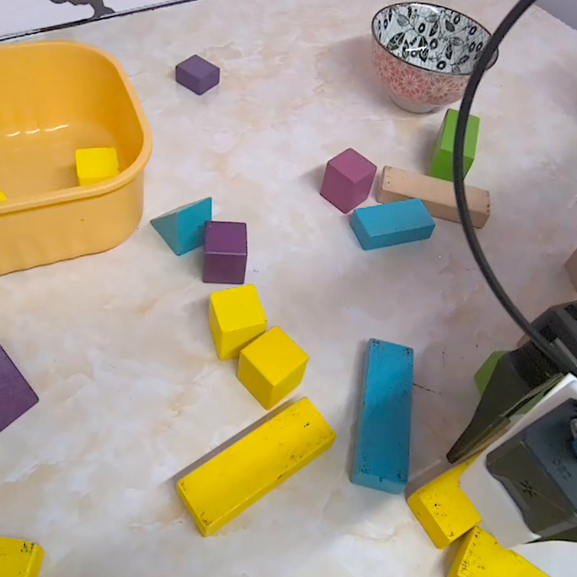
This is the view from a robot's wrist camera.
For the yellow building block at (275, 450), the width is 3.2 centimeters.
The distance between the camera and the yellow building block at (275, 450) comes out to 29.4 centimeters.
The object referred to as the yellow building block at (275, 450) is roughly 9.1 centimeters long.
